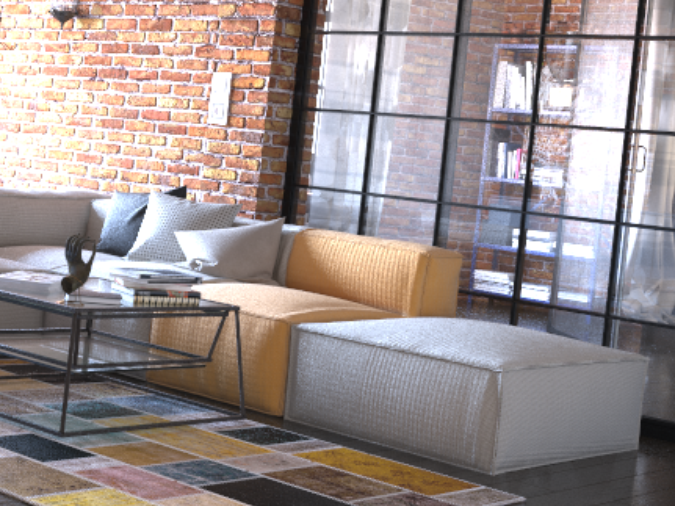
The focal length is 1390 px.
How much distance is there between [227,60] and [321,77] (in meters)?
0.49

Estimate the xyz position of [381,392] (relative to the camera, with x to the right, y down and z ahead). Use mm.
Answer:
(144, 468, 4764)

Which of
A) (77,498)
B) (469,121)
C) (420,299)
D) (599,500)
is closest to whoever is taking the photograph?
(77,498)

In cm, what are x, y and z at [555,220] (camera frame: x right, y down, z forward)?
(90, -14, 589)

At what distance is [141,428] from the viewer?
4456 mm

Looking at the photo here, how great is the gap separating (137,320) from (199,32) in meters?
1.99

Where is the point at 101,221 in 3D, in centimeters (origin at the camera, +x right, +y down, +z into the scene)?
(-117, -15, 680)

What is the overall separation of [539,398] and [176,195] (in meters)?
2.38

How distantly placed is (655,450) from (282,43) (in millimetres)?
2602

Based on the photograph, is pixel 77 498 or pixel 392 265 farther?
pixel 392 265

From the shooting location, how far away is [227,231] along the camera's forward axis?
603 centimetres

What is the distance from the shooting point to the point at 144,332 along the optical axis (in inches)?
215

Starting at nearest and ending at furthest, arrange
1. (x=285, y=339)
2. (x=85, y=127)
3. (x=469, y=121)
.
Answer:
(x=285, y=339) < (x=469, y=121) < (x=85, y=127)

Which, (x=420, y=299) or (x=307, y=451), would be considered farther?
(x=420, y=299)

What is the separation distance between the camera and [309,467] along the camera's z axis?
4.27 metres

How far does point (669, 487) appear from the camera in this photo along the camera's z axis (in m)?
4.68

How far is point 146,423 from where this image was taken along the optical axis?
4.63 m

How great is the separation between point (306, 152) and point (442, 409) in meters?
2.38

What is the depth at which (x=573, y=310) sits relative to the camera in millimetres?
5819

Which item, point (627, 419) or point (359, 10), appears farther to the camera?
point (359, 10)

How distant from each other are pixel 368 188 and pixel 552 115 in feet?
3.26

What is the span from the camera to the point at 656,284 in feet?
18.4

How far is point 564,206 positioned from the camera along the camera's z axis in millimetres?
5868
